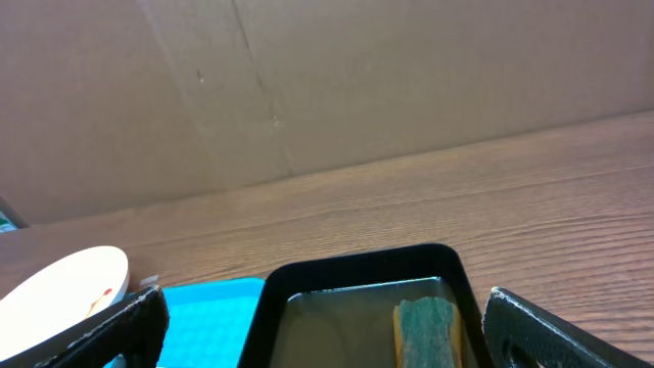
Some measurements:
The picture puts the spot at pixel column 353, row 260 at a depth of 338 mm.
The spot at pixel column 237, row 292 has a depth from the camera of 383 mm.
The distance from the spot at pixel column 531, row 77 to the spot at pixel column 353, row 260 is 453 mm.
